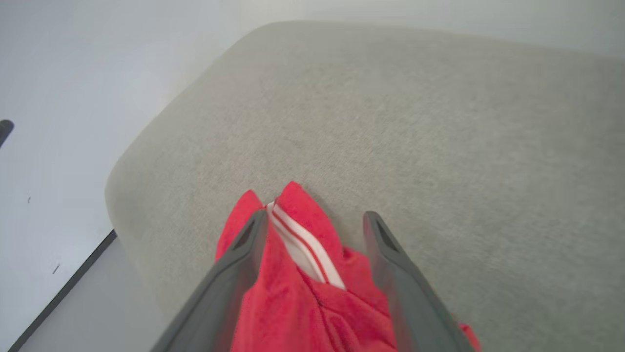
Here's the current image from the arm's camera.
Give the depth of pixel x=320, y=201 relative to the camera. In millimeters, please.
228 mm
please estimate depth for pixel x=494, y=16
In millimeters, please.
374 mm
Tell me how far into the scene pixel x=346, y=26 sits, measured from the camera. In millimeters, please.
404 mm
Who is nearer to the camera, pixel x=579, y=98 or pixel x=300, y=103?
Pixel x=579, y=98
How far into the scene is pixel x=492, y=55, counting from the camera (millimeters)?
262 mm
